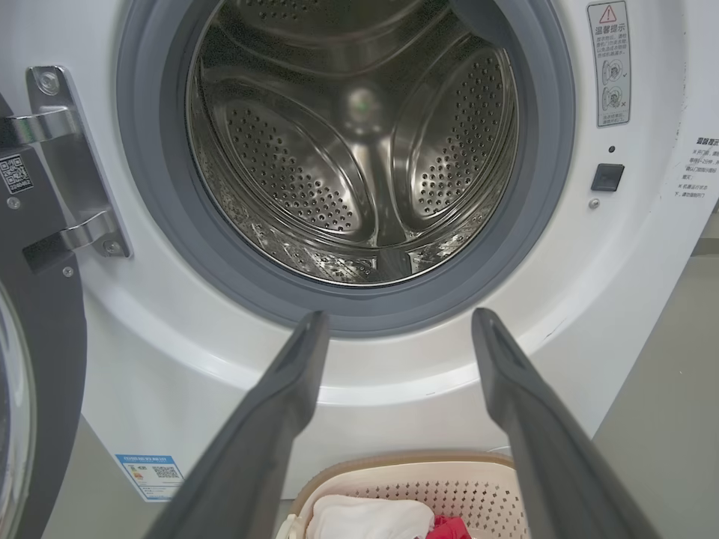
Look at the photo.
Prompt: Nearer to camera: pixel column 222, row 248, or pixel column 350, row 452? Reply in plain English.
Response: Pixel column 222, row 248 is in front.

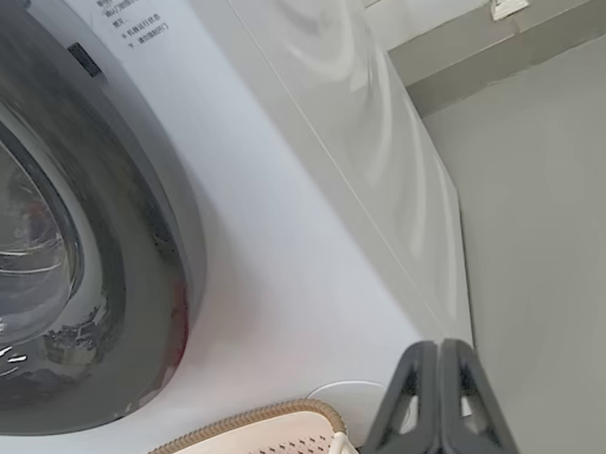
Prompt: Nearer to camera: pixel column 61, row 57, or the washing machine at column 279, row 228? Reply in plain English.
Response: Pixel column 61, row 57 is in front.

